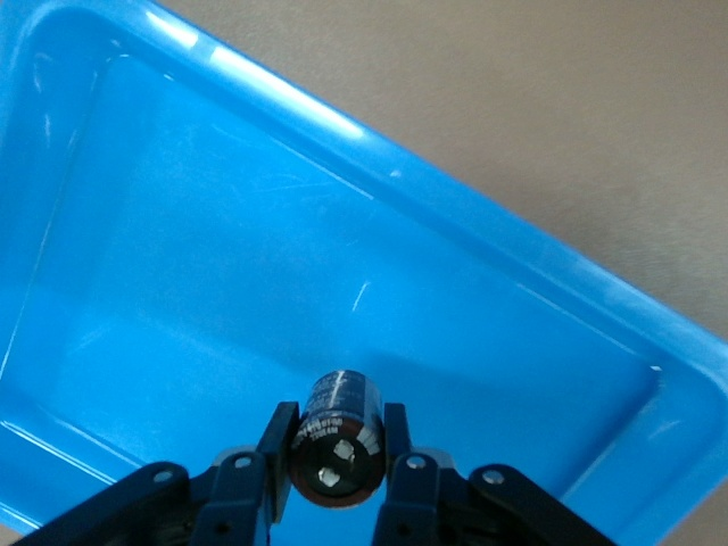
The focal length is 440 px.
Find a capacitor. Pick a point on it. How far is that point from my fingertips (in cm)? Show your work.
Where the fingertips would meet: at (340, 444), depth: about 16.4 cm
Capacitor: at (336, 437), depth: about 13.1 cm
Ahead = object depth - fingertip depth = 13.1 - 16.4 = -3.3 cm
Right of the fingertips: about 0.1 cm
Down from the fingertips: about -1.5 cm
Distance = sqrt(ahead^2 + right^2 + down^2) = sqrt((-3.3)^2 + 0.1^2 + (-1.5)^2) = 3.6 cm
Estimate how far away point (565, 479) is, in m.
0.219
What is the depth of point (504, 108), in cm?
17.9
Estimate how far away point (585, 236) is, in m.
0.190
